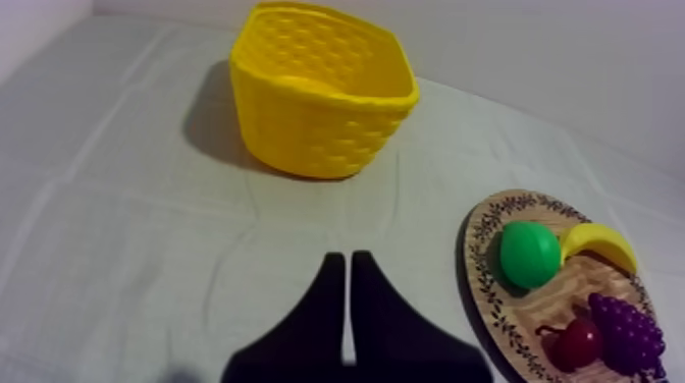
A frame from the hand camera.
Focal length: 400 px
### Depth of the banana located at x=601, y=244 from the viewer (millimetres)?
445 millimetres

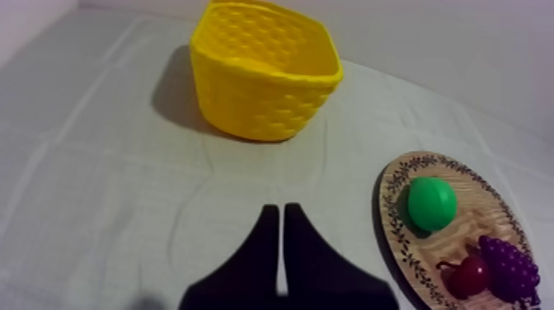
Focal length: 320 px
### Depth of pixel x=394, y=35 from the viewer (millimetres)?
645 millimetres

